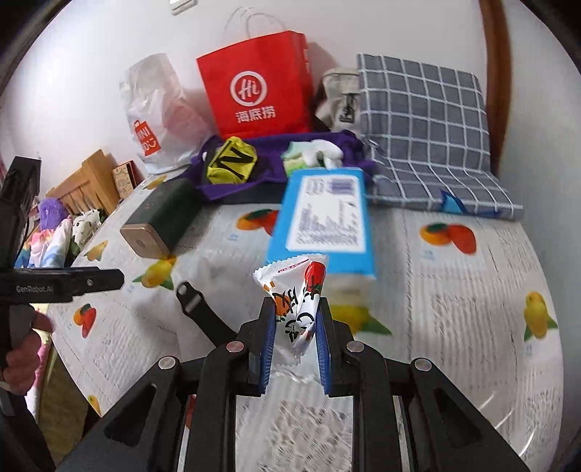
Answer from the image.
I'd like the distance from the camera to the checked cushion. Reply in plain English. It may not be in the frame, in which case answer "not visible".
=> Close to 30.6 centimeters.
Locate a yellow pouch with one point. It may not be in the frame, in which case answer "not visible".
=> [232, 163]
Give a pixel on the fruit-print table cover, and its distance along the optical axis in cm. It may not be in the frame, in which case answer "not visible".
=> [454, 309], 17.3 centimeters
